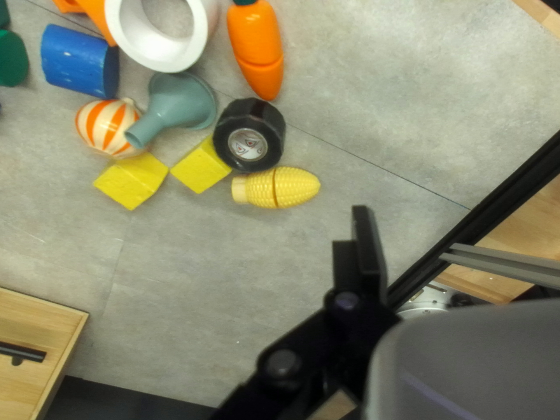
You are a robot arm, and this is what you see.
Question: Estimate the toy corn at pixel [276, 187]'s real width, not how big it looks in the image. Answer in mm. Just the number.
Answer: 36

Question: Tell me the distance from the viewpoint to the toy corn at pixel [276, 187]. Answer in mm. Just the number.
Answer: 362

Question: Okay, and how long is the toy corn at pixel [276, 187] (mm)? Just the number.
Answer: 79

